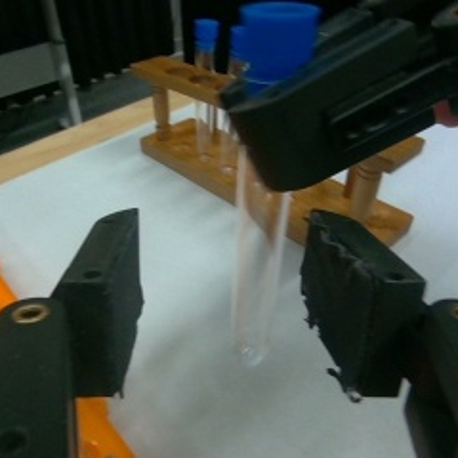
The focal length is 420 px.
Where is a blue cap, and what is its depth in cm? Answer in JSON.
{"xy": [279, 23], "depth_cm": 8.5}
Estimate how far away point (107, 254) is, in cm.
8.4
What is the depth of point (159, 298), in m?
0.26
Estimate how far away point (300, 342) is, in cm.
23.2
